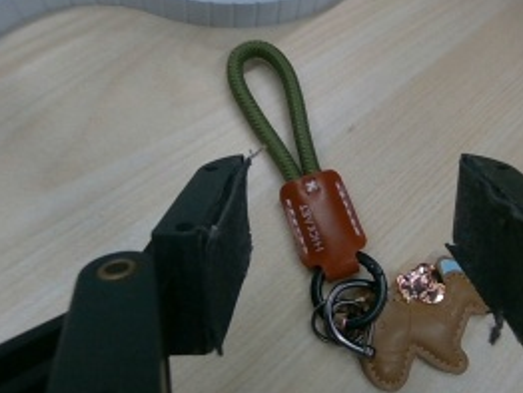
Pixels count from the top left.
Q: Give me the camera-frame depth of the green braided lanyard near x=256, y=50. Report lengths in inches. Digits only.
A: 7.6
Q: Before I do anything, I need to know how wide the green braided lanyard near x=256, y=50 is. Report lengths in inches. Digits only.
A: 1.0
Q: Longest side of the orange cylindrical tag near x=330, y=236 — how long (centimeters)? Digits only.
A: 3.9
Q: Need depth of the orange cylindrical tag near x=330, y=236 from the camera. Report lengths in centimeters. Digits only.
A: 15.9
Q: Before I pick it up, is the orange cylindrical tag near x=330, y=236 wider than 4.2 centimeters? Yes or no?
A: No.
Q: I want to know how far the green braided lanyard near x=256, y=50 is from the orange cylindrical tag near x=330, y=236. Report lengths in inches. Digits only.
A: 3.5
